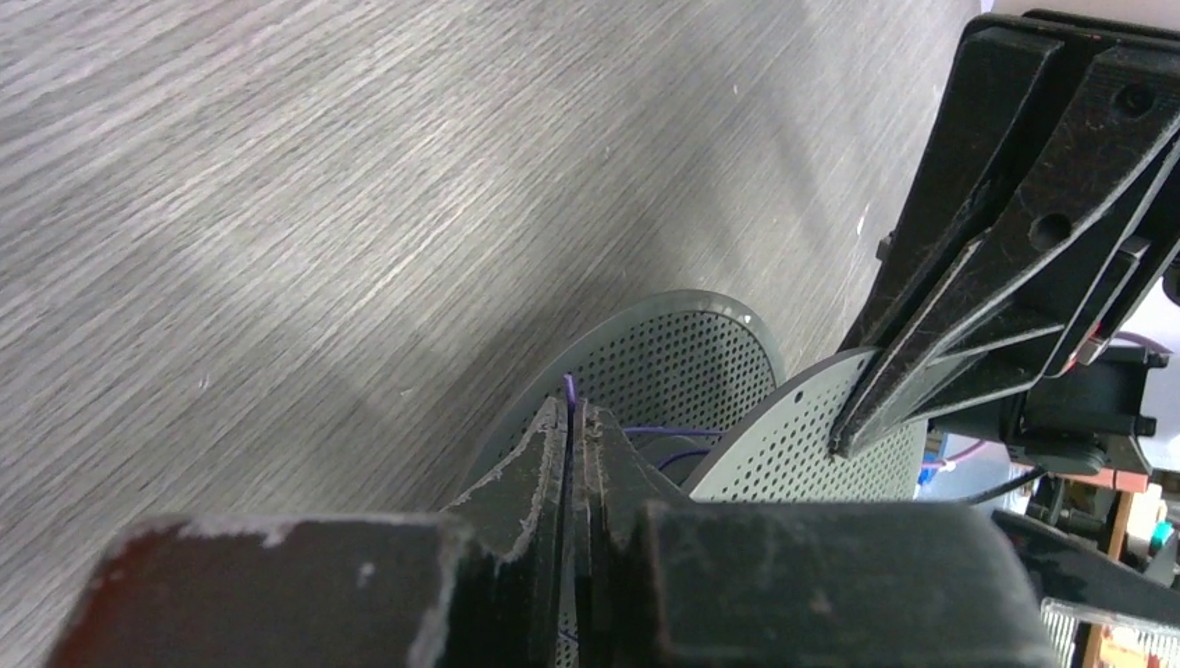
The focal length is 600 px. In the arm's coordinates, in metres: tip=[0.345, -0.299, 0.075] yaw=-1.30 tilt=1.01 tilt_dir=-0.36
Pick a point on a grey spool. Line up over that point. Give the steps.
Grey spool: at (678, 365)
Going straight down, the gripper lands at: (445, 374)
Error right in the picture ≈ 0.084 m
Error up in the picture ≈ -0.004 m
Picture right, in the arm's axes = (cos(yaw), sin(yaw)) = (cos(-1.30), sin(-1.30)) = (0.267, -0.964)
Picture up, in the arm's axes = (-sin(yaw), cos(yaw)) = (0.964, 0.267)
Move = error right × picture right + error up × picture up = 0.084 × (0.267, -0.964) + (-0.004) × (0.964, 0.267) = (0.019, -0.082) m
Goal = tip + move = (0.345, -0.299) + (0.019, -0.082) = (0.364, -0.381) m
Distance to move = √(0.019² + (-0.082)²) = 0.084 m
Lined up to begin with (within 0.02 m)? 0.084 ≥ 0.02, so no
